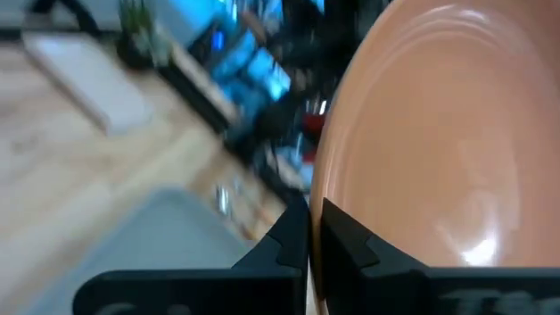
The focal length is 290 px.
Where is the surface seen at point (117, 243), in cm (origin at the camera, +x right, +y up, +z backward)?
(-20.8, -10.9, -36.7)

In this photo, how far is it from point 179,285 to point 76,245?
383 millimetres

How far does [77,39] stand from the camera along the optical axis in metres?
0.514

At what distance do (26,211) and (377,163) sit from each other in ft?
1.238

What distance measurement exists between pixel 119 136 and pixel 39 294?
0.261 metres

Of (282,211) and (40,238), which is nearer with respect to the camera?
(40,238)

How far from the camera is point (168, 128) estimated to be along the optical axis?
588mm

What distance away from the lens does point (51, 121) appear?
1.318ft

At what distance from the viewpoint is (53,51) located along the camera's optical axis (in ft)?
1.502

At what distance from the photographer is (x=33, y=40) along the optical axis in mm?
442

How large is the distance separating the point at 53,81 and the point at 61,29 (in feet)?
0.400

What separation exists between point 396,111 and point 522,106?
8.7 cm

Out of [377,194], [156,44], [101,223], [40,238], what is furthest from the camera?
[156,44]

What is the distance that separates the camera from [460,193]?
0.145 m

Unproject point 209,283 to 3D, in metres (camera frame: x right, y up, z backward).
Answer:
(-0.009, -0.015, -0.035)

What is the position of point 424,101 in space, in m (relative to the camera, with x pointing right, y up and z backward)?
(0.071, 0.028, -0.140)

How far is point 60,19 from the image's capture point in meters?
0.515

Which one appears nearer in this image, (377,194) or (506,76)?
(377,194)

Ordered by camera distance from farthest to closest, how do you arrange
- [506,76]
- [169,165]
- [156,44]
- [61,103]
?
[156,44] → [169,165] → [61,103] → [506,76]

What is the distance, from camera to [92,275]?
32.5 cm

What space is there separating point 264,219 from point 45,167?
1.364 feet

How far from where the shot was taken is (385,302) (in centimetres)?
4.7

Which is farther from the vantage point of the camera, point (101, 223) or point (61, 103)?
point (61, 103)
